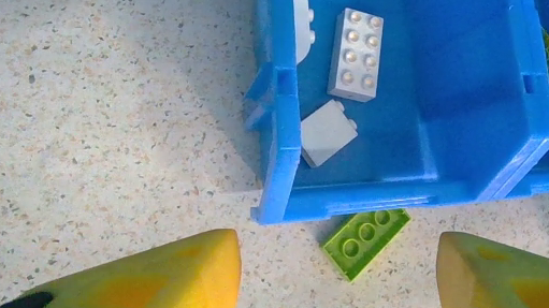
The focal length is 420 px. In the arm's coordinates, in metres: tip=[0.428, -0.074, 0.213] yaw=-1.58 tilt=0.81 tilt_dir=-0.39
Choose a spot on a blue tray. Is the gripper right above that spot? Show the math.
Blue tray: pixel (270, 166)
Where the gripper would land: (229, 226)
Offset right in the picture ≈ 0.007 m
Offset up in the picture ≈ 0.030 m
Picture right, in the arm's axes = (cos(yaw), sin(yaw)) = (cos(-1.58), sin(-1.58)) = (-0.009, -1.000)
Picture up, in the arm's axes = (-sin(yaw), cos(yaw)) = (1.000, -0.009)
Move = offset right × picture right + offset up × picture up = 0.007 × (-0.009, -1.000) + 0.030 × (1.000, -0.009) = (0.030, -0.007) m
Target = tip + move = (0.428, -0.074) + (0.030, -0.007) = (0.458, -0.081) m
Length of the move = √(0.030² + (-0.007)²) = 0.031 m
Lined up (within 0.02 m)? 0.031 ≥ 0.02, so no
